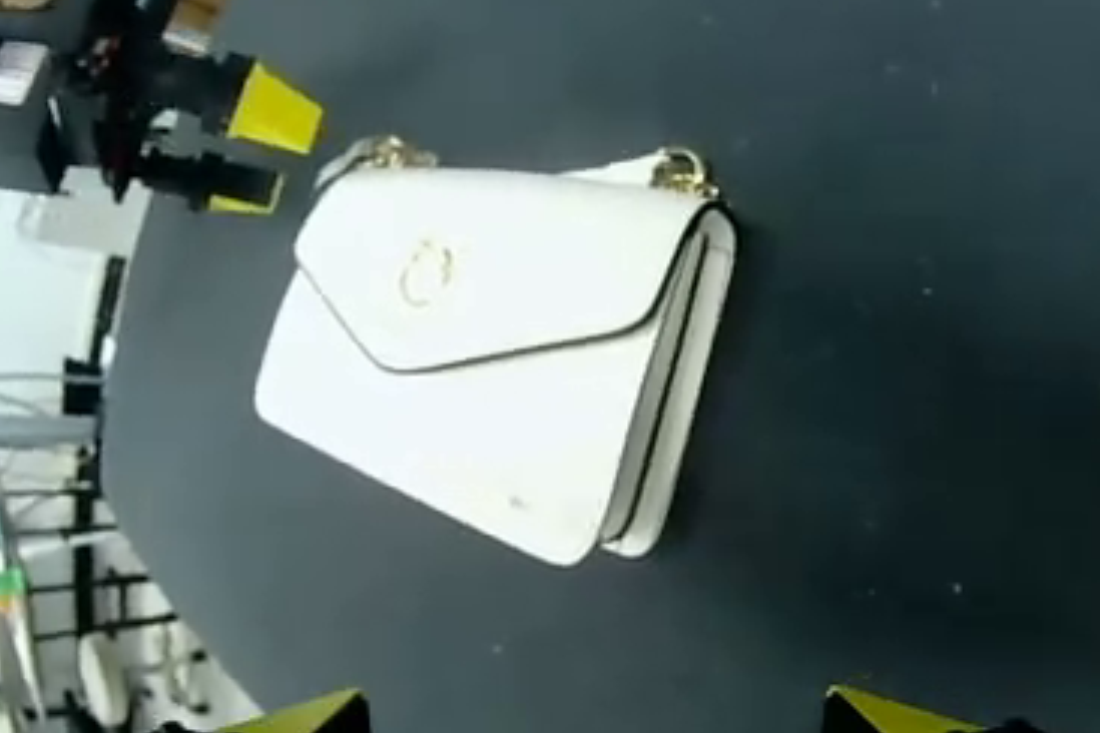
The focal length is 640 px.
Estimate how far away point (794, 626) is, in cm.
22.2
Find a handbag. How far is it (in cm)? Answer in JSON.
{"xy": [491, 340], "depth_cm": 21.7}
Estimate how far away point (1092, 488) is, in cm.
16.9
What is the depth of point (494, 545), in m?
0.29
